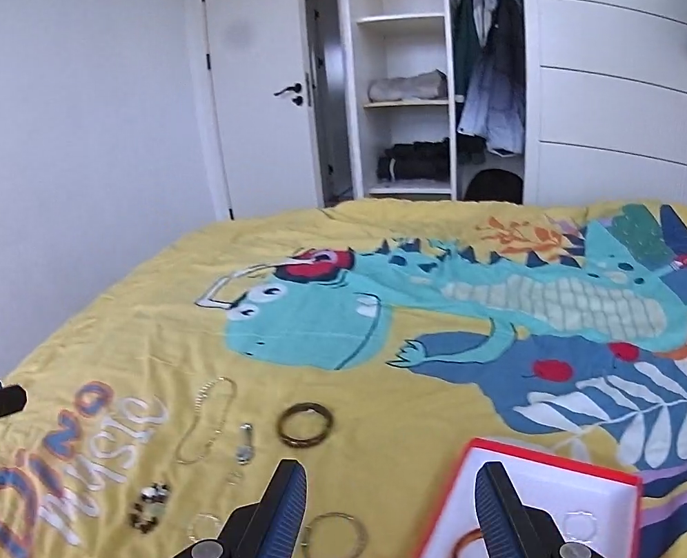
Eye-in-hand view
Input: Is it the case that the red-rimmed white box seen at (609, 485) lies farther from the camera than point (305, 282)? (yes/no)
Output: No
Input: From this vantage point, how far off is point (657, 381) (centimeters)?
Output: 49.3 centimeters
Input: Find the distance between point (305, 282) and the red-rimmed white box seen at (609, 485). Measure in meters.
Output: 0.719 meters
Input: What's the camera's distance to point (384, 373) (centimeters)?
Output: 61.3 centimeters
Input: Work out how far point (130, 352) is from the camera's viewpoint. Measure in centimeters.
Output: 76.8 centimeters
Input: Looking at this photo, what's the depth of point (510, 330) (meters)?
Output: 0.666 meters
